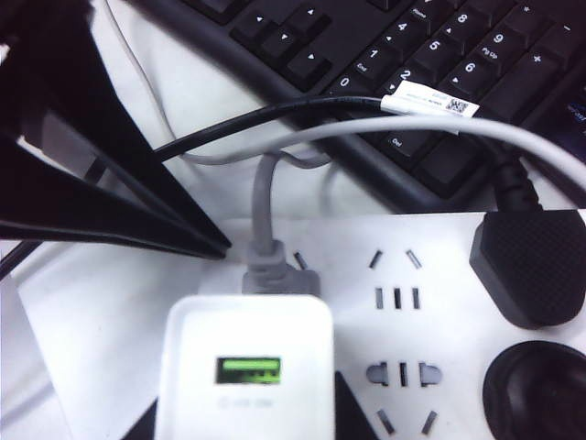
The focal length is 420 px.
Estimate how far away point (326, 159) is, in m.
0.21
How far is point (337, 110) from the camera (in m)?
0.19
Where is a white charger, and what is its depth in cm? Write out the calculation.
Location: (243, 371)
Edges: (162, 367), (332, 367)
Apparent size = 332 - 162 = 170 px
Physical size ≈ 3.2 cm
Distance = focal length * physical size / apparent size = 420 * 3.2 / 170 = 7.9 cm
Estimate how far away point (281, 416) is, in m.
0.07
